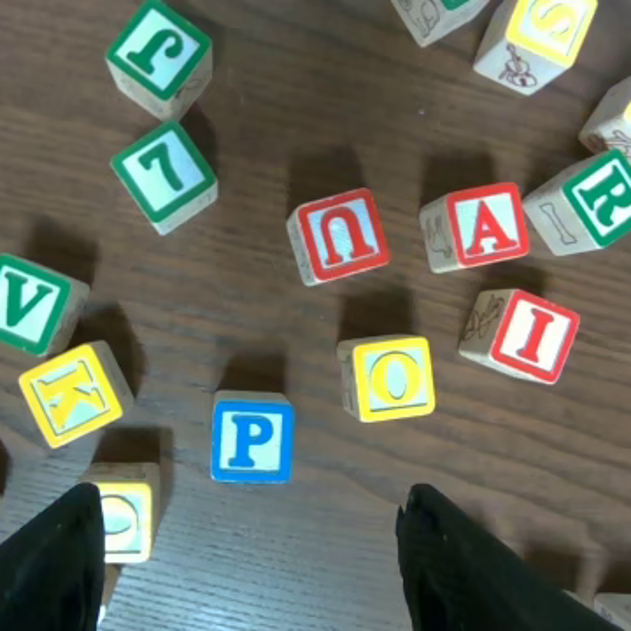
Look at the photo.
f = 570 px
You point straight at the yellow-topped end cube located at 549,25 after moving 4.6 inches to the right and 3.0 inches up.
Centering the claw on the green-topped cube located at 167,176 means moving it 1.1 inches to the left and 1.0 inches up.
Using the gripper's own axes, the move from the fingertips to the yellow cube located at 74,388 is 2.5 inches to the left, 1.7 inches down and 4.1 inches forward.
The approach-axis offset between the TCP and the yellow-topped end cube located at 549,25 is 7.0 inches.
